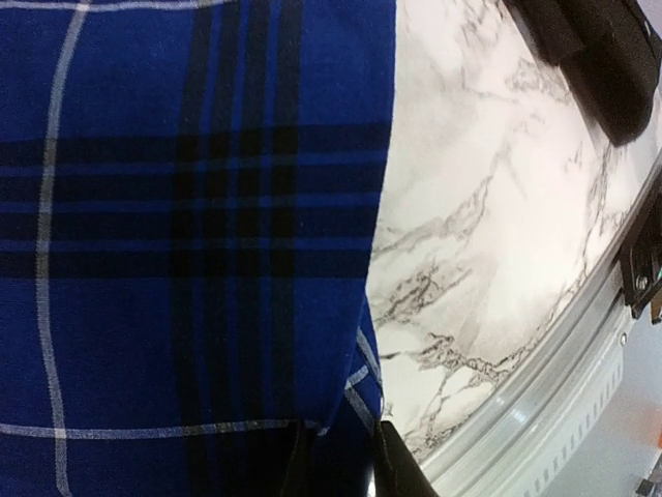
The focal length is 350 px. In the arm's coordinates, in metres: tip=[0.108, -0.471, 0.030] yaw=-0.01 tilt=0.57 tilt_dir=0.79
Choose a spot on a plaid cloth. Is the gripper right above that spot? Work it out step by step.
Plaid cloth: at (193, 147)
Going straight down, the gripper lands at: (340, 437)
Error right in the picture ≈ -0.037 m
Error up in the picture ≈ 0.082 m
Picture right, in the arm's axes = (cos(yaw), sin(yaw)) = (cos(-0.01), sin(-0.01)) = (1.000, -0.010)
Picture up, in the arm's axes = (-sin(yaw), cos(yaw)) = (0.010, 1.000)
Move = error right × picture right + error up × picture up = -0.037 × (1.000, -0.010) + 0.082 × (0.010, 1.000) = (-0.036, 0.082) m
Goal = tip + move = (0.108, -0.471) + (-0.036, 0.082) = (0.072, -0.389) m
Distance to move = √((-0.036)² + 0.082²) = 0.090 m
Lined up (within 0.02 m)? 0.090 ≥ 0.02, so no
